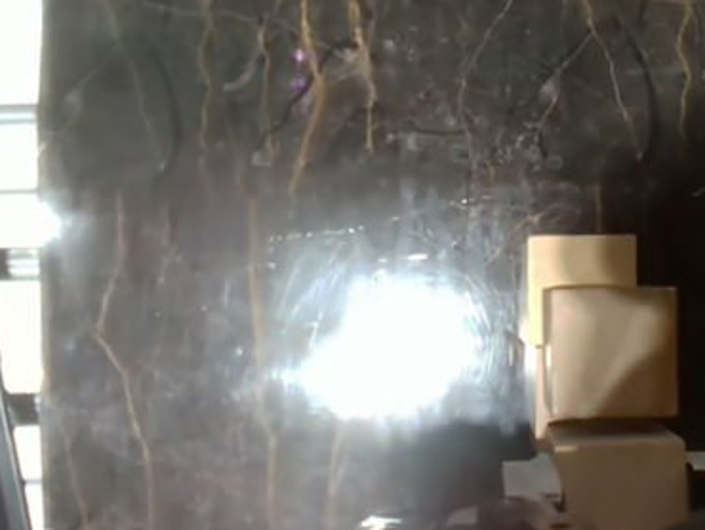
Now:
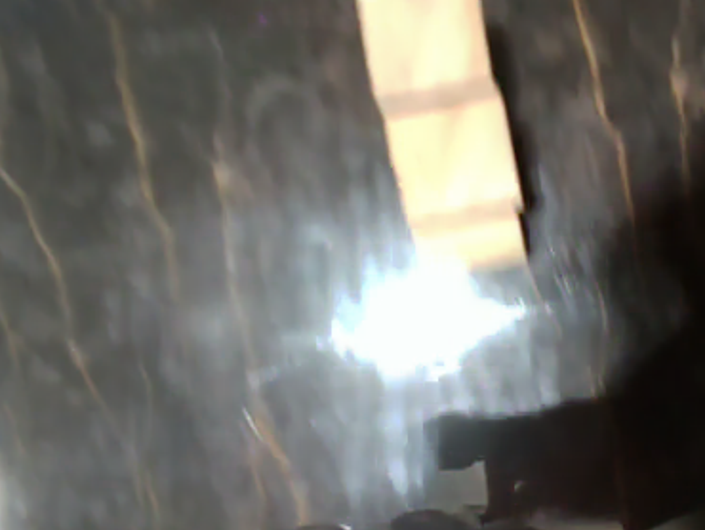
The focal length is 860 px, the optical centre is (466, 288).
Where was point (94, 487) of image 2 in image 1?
out of view
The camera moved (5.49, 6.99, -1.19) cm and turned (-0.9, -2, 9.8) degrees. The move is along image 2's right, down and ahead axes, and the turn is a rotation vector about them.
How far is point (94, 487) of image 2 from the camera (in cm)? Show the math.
Same point in image 1: out of view, so can't triangulate
Depth by eye: about 27.7 cm
